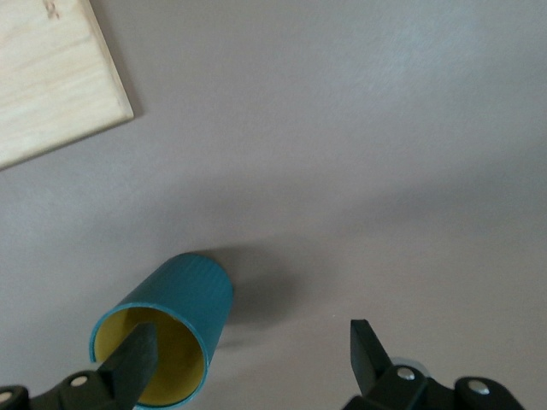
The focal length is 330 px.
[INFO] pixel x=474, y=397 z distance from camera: 9.1 cm
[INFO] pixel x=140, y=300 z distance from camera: 21.0 cm
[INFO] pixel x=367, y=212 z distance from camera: 27.9 cm
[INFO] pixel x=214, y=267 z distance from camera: 29.1 cm
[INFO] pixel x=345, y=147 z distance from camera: 26.9 cm
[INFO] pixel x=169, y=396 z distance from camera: 21.8 cm
